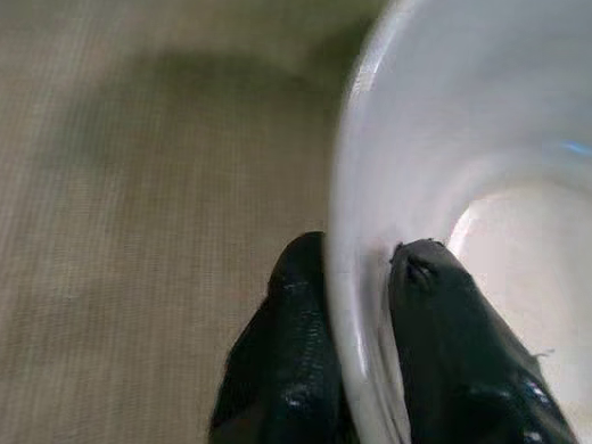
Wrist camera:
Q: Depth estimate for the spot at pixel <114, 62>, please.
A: The image puts the spot at pixel <114, 62> at a depth of 13.8 cm.
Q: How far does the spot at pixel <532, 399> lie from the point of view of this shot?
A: The range from the camera to the spot at pixel <532, 399> is 5.9 cm.
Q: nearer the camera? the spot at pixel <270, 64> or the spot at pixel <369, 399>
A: Comparing how far the spot at pixel <270, 64> and the spot at pixel <369, 399> are from the camera, the nearer is the spot at pixel <369, 399>.
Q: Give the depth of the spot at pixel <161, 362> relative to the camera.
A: The depth of the spot at pixel <161, 362> is 10.9 cm.
